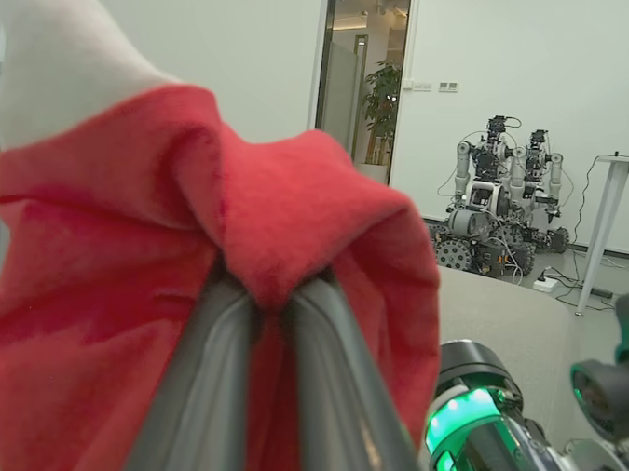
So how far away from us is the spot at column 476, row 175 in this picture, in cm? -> 319.9cm.
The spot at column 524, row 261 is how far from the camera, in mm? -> 2988mm.
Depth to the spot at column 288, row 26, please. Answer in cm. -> 137.3cm.
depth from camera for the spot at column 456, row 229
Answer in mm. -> 2863mm.
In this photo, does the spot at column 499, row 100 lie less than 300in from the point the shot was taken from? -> Yes.
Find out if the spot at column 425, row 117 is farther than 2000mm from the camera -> Yes.
